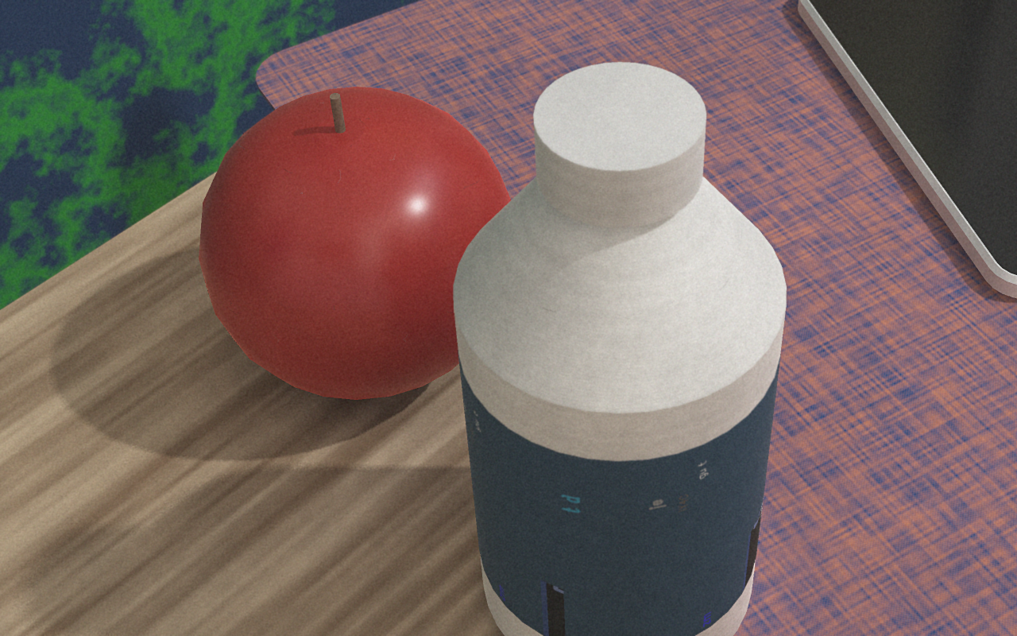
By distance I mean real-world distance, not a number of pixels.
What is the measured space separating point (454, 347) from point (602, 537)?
90 mm

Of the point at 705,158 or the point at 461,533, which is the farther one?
the point at 705,158

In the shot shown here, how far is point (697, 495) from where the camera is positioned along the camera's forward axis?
0.962 ft

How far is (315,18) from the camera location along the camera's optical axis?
795 mm

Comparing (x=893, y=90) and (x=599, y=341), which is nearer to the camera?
(x=599, y=341)

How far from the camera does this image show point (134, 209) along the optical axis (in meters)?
0.765

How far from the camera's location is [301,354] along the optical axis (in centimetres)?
36.4

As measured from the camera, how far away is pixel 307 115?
1.215 feet

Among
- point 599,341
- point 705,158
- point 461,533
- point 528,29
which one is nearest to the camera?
point 599,341

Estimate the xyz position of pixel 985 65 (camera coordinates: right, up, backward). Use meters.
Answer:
(0.151, 0.080, -0.477)

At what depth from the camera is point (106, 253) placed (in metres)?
0.451

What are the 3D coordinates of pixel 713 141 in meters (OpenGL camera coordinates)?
(0.064, 0.055, -0.470)

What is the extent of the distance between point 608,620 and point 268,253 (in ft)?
0.381

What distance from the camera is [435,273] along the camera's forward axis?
358 millimetres

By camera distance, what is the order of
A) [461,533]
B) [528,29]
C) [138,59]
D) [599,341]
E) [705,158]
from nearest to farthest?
[599,341] < [461,533] < [705,158] < [528,29] < [138,59]

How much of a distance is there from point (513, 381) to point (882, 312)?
174mm

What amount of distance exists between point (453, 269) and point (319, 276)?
0.032 meters

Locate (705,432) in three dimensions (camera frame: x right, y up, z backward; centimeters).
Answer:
(3.6, -2.1, -28.0)

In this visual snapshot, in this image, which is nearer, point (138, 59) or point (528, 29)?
point (528, 29)

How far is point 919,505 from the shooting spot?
37.1 centimetres

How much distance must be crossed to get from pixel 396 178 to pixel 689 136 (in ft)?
0.375

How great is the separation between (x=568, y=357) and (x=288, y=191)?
0.367ft

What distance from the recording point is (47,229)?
0.729 meters
